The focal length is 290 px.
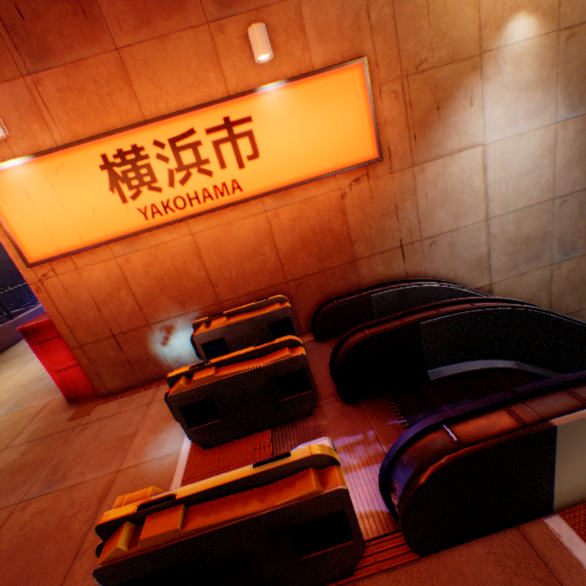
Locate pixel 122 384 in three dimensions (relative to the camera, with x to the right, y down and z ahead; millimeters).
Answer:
(-3784, 2019, 6492)

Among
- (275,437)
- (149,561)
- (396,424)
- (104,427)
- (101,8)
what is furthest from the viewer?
(104,427)

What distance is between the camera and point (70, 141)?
16.2ft

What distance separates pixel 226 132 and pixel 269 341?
3617 millimetres

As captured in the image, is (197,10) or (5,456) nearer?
(197,10)

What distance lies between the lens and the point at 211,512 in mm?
2225

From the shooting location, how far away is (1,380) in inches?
370

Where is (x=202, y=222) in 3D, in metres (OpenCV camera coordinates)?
(-1.73, -1.34, 5.61)

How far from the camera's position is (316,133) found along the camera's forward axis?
5176 mm

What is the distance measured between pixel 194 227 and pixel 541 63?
7.16m

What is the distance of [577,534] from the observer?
2371mm

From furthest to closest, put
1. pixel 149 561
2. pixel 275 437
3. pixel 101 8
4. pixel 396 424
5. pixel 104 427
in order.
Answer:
pixel 104 427, pixel 101 8, pixel 275 437, pixel 396 424, pixel 149 561

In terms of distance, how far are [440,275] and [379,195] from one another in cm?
234

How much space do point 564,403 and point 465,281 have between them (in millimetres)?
4820

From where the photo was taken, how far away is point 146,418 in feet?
17.7

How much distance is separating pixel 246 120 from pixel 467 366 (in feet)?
17.4

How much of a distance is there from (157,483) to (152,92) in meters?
5.99

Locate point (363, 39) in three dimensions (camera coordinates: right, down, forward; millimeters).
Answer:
(1190, -4300, 4977)

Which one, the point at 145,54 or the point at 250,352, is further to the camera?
the point at 145,54

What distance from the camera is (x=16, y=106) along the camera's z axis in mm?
4695

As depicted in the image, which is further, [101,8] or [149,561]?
[101,8]

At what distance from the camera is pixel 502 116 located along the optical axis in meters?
5.65

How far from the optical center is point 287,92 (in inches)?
194
